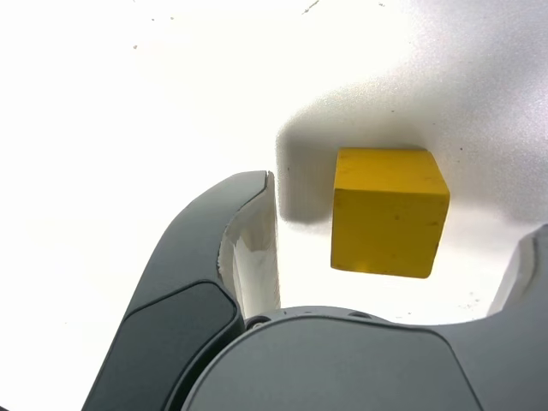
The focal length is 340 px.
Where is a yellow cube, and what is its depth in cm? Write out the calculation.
Location: (387, 211)
Edges: (333, 206), (446, 216)
Apparent span = √((446 - 333)² + (216 - 206)²) = 113 px
Actual span ≈ 3.6 cm
Depth = focal length × actual span / apparent span = 340 × 3.6 / 113 = 10.8 cm
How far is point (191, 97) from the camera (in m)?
0.15
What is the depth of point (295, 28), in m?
0.13
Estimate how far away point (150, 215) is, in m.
0.19
